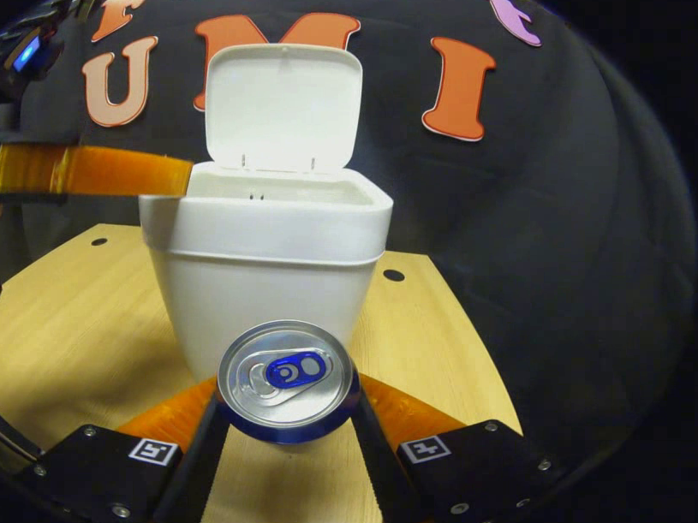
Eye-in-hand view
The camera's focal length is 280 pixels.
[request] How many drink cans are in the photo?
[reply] There is one drink can.
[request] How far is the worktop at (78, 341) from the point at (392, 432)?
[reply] 37.5 centimetres.
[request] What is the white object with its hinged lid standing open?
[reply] A small plastic bin
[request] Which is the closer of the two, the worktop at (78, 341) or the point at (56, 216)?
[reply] The worktop at (78, 341).
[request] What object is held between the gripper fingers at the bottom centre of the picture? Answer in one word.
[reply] Can
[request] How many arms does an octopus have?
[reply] An octopus has eight arms.
